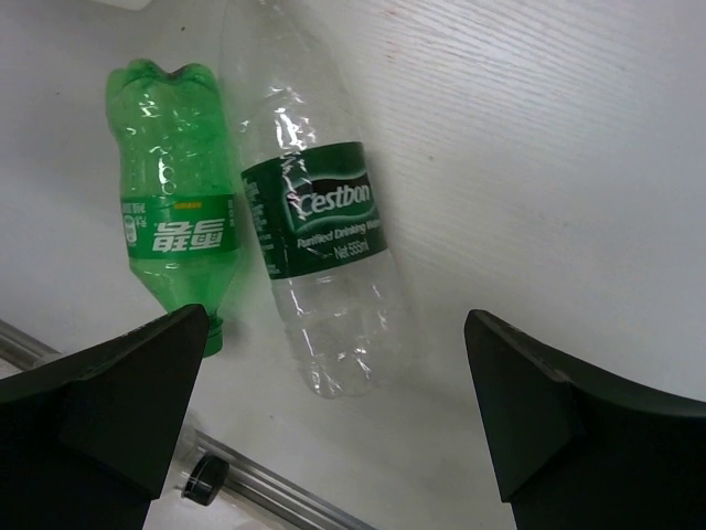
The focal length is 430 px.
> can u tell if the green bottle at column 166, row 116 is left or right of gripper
That's left.
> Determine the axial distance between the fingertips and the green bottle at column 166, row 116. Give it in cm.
Close to 11.4 cm.
